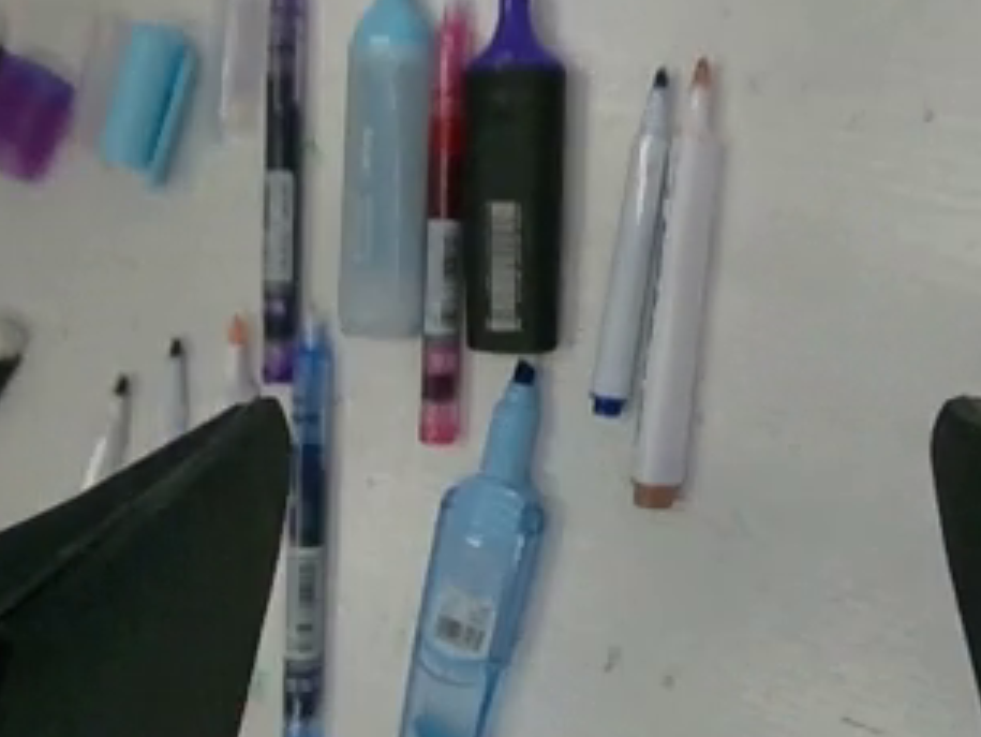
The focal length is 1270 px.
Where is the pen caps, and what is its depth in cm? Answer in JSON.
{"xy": [20, 114], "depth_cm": 36.6}
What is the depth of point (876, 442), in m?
0.305
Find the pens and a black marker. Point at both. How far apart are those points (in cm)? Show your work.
Pens: at (384, 152), depth ~ 33.1 cm
Black marker: at (509, 185), depth ~ 32.0 cm
Gap in the image plane ~ 3.5 cm
Depth gap = 33.1 - 32.0 = 1.1 cm
Distance = sqrt(gap in the image plane**2 + depth gap**2) = sqrt(3.5**2 + 1.1**2) = 3.7 cm
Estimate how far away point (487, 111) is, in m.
0.322
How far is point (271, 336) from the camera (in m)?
0.343
